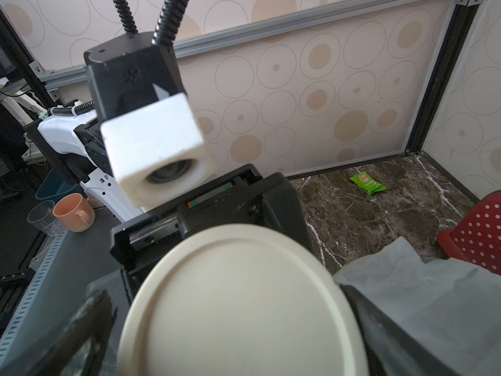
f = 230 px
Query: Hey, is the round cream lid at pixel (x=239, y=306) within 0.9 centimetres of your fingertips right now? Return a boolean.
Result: False
